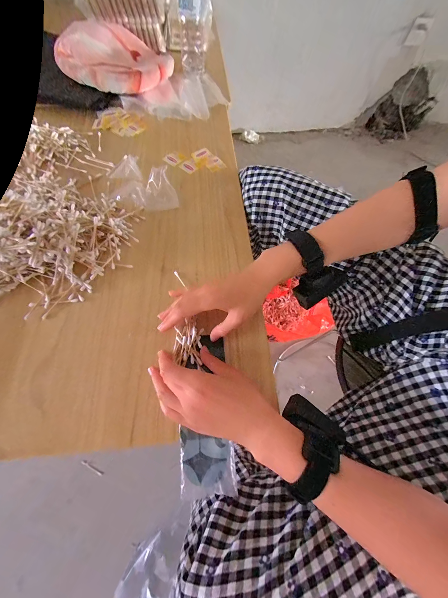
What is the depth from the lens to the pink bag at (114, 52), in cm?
62.7
